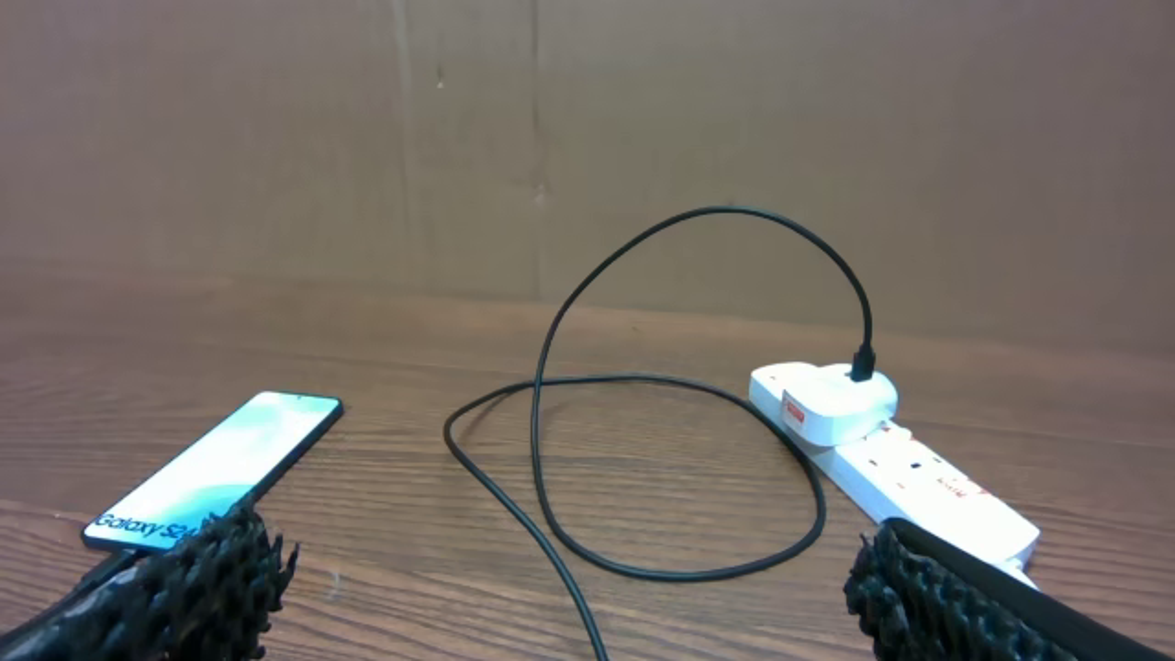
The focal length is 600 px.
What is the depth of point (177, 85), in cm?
64.4
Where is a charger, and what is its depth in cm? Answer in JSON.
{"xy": [828, 404], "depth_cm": 37.4}
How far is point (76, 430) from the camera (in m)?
0.44
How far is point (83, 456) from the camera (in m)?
0.41
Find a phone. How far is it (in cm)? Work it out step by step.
Pixel: (210, 467)
Endpoints: (125, 548), (321, 396)
Apparent span = √((321 - 125)² + (548 - 396)²) = 248 px
Actual span ≈ 15.6 cm
Depth = focal length · actual span / apparent span = 600 · 15.6 / 248 = 37.7 cm
